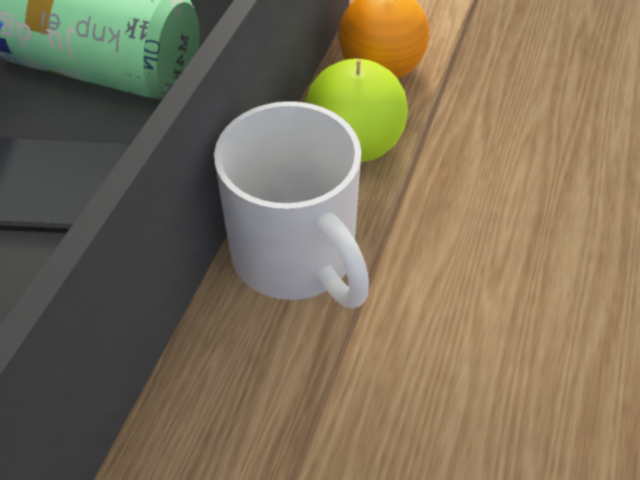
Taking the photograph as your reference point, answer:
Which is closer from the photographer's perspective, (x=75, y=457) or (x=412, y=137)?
(x=75, y=457)

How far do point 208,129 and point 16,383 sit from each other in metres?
0.158

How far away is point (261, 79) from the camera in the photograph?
1.347 feet

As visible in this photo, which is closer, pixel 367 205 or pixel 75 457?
pixel 75 457

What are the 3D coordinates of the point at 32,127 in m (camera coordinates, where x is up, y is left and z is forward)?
(0.077, 0.196, 0.478)

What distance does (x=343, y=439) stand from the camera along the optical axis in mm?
1220

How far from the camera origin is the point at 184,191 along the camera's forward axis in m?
0.348

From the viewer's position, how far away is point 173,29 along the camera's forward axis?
457mm

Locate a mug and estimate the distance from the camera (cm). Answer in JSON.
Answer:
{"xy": [293, 171], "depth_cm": 41.9}

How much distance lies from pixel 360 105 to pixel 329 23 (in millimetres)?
130

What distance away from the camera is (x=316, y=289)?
39.7 centimetres

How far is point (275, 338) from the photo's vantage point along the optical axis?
38.5 centimetres

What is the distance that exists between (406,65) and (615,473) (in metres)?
0.976

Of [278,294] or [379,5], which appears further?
[379,5]

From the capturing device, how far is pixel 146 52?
44.1 cm

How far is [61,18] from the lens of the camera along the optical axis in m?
0.450

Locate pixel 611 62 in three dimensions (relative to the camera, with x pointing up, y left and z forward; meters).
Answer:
(0.462, -0.759, 1.827)

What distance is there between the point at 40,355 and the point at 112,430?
3.78 inches
